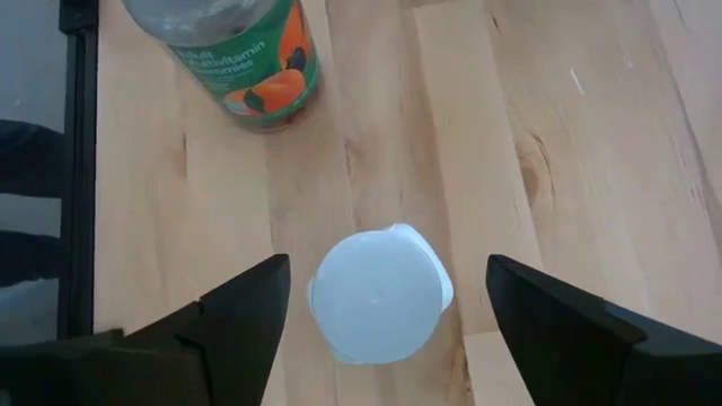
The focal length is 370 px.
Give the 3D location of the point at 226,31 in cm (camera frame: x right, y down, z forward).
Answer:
(-4.8, -6.3, 13.2)

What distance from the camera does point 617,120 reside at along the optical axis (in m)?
0.20

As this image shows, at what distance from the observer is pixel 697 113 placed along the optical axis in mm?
195

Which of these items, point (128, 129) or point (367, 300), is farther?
point (128, 129)

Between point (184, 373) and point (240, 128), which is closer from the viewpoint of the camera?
point (184, 373)

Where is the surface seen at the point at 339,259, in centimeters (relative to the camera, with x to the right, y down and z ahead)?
(-0.6, 1.7, 11.1)

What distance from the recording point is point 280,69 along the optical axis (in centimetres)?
16.4

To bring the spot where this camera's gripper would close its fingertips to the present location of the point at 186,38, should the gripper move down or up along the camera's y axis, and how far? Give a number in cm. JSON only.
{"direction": "up", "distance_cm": 7.9}

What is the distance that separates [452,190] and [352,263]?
0.10 meters

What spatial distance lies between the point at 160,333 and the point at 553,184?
7.61 inches

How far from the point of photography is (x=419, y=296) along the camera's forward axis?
0.356 feet

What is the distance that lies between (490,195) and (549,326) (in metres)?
0.12

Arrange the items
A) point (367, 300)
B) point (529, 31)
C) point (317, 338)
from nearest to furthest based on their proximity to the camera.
point (367, 300)
point (317, 338)
point (529, 31)

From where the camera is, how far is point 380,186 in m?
0.20

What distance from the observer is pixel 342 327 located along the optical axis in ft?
0.35

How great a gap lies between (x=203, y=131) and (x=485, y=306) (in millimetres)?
185

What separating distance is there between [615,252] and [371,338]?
0.493 feet

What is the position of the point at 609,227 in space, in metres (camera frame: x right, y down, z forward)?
(0.129, 0.012, 0.187)

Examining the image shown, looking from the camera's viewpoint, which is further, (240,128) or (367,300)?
(240,128)

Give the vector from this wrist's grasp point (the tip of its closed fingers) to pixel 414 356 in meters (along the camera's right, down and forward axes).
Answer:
(0.017, 0.058, 0.073)

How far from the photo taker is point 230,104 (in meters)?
0.18

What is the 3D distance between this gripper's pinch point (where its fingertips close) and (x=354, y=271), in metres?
0.01

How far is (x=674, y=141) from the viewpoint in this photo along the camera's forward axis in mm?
193

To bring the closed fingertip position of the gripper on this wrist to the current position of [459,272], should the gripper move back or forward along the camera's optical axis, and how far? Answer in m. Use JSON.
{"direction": "forward", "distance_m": 0.080}

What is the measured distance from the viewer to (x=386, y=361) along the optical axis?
0.10 metres

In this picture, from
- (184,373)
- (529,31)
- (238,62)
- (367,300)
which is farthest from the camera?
(529,31)

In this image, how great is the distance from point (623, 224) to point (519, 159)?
61mm
